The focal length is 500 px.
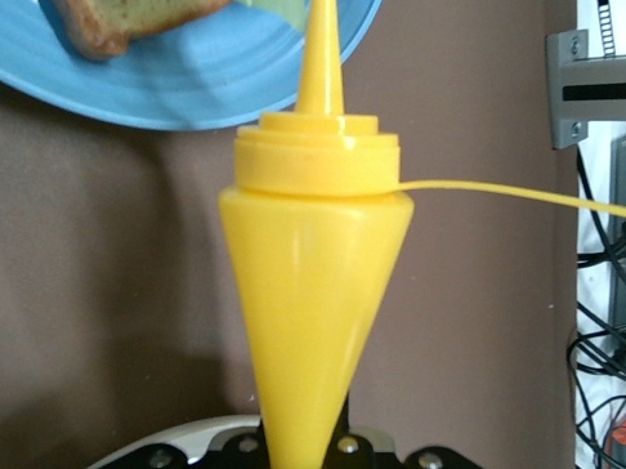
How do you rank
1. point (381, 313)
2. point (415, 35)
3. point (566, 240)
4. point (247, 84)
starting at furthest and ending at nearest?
point (566, 240)
point (381, 313)
point (415, 35)
point (247, 84)

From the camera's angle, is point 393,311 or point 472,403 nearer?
point 393,311

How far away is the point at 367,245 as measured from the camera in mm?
100

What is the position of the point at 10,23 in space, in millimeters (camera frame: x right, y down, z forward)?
(-91, -64, 154)

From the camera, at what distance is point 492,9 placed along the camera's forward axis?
29.2 centimetres

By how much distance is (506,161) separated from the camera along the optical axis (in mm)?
326

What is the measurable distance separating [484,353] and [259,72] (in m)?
0.26

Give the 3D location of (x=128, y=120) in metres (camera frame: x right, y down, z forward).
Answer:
(-0.058, -0.036, 0.160)

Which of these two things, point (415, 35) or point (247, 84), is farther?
point (415, 35)

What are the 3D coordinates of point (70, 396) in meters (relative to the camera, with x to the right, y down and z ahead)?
(-0.089, 0.060, 0.189)

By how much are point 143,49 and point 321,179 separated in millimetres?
116

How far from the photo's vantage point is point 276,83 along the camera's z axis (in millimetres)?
197

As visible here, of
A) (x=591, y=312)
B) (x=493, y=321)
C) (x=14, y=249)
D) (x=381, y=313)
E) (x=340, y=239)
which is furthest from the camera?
(x=591, y=312)

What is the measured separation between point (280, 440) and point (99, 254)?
111 millimetres

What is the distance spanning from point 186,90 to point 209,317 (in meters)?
0.09

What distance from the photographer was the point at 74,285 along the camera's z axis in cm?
18.5

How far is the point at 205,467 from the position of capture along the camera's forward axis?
11.5 cm

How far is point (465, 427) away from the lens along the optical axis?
0.35m

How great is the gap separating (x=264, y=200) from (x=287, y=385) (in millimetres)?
40

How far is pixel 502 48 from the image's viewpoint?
0.30 m

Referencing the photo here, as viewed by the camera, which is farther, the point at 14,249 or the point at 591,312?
the point at 591,312

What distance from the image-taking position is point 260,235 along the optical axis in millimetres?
98

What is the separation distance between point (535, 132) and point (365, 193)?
0.29 meters
